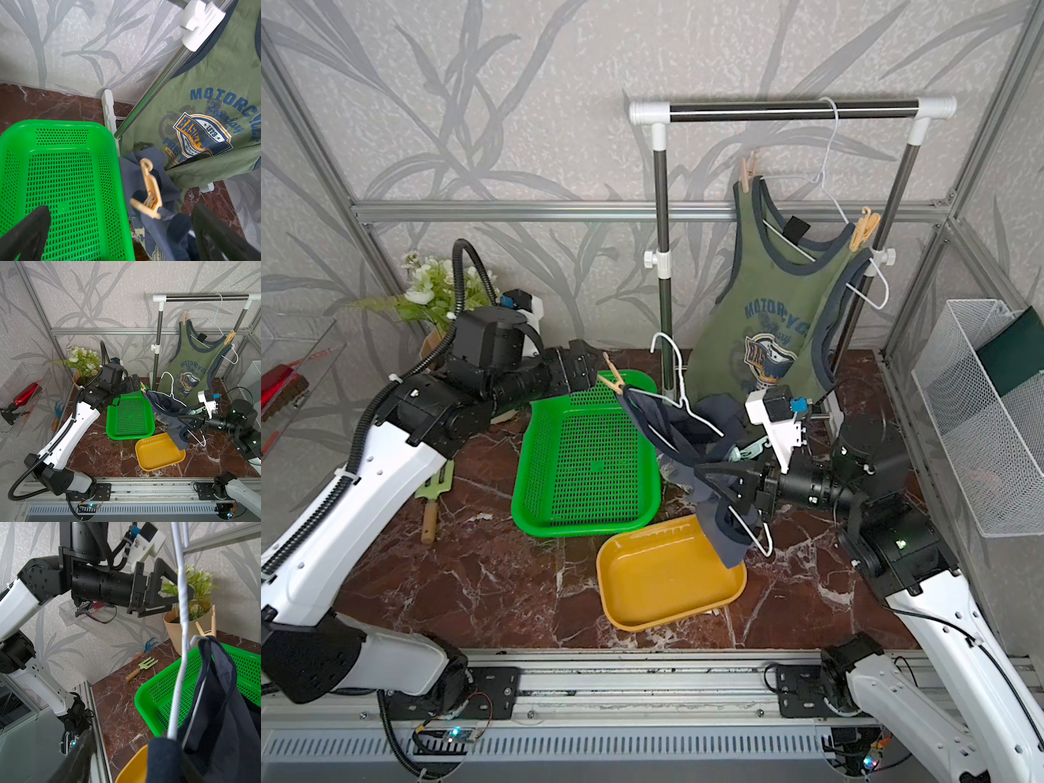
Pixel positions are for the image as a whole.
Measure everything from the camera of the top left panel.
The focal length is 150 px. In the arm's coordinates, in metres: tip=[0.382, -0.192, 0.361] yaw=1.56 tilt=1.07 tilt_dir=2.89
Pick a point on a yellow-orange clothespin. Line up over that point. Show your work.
Yellow-orange clothespin: at (150, 195)
Spot straight below the gripper: (64, 222)
Error right in the image ≈ 0.057 m
Error up in the image ≈ 0.021 m
Image right, in the arm's axes = (cos(yaw), sin(yaw)) = (cos(1.56), sin(1.56)) = (0.011, 1.000)
Image up, in the arm's axes = (-sin(yaw), cos(yaw)) = (-1.000, 0.011)
Move = error right × image right + error up × image up = 0.057 × (0.011, 1.000) + 0.021 × (-1.000, 0.011) = (-0.020, 0.057) m
Target = tip + move = (0.382, -0.192) + (-0.020, 0.057) = (0.362, -0.135) m
Distance to move = √((-0.020)² + 0.057²) = 0.060 m
Lined up before moving (within 0.02 m)? 0.060 ≥ 0.02, so no
